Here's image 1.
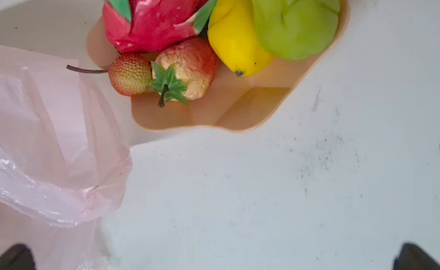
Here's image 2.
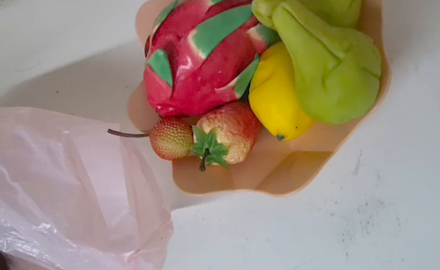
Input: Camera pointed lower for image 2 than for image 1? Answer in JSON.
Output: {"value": "no"}
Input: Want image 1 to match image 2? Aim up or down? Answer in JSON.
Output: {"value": "up"}
